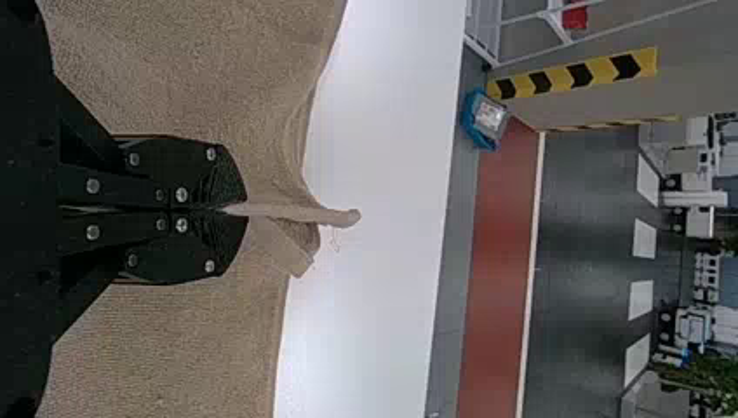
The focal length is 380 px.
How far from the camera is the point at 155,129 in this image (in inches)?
9.70

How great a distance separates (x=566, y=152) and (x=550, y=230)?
73.8cm

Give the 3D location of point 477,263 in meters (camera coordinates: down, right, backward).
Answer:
(0.338, 0.618, -2.265)

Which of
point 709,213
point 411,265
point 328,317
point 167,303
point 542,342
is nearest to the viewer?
point 167,303

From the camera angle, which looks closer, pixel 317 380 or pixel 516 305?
pixel 317 380

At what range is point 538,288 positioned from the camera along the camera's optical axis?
2.952 m

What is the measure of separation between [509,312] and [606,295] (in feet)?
8.583

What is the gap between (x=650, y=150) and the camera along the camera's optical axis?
19.469 ft

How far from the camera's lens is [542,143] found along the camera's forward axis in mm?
2878

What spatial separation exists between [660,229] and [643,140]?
8.320ft

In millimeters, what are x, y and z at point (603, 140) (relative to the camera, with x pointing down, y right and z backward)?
(-739, 2512, -4127)

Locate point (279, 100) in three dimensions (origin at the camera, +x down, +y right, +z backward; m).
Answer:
(-0.084, -0.074, -0.295)

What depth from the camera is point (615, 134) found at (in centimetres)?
450.5

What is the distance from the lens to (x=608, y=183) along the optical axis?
14.271 feet

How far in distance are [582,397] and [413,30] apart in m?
4.545

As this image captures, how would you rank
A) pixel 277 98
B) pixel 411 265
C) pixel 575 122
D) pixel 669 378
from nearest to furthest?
pixel 277 98 < pixel 411 265 < pixel 575 122 < pixel 669 378

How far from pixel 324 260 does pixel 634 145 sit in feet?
20.776

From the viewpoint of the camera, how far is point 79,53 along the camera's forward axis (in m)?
0.219

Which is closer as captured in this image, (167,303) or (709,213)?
(167,303)

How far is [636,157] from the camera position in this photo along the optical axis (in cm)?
543.9

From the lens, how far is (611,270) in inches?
179.19

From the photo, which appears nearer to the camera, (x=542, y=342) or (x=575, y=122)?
(x=575, y=122)

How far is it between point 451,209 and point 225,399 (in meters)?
1.846
